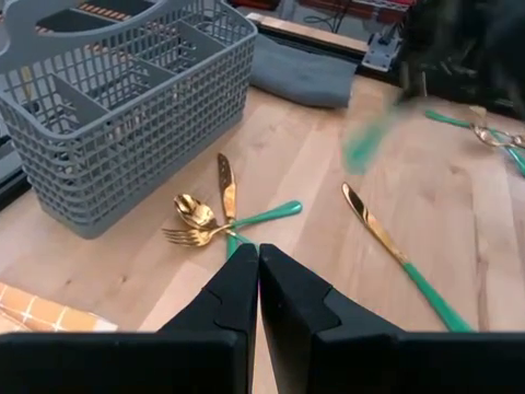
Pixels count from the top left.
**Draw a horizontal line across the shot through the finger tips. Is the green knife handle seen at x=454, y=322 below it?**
Yes.

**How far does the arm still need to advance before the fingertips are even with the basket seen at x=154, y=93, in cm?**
~25.3 cm.

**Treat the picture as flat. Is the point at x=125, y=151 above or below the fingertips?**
Above.

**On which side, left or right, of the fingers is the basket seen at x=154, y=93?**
Left.

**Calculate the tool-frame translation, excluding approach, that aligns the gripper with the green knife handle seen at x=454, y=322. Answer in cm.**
20.5 cm right and 16.7 cm down.

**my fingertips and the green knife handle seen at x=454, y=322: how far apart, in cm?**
~31.9 cm.

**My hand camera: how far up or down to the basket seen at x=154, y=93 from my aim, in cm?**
3.6 cm up.

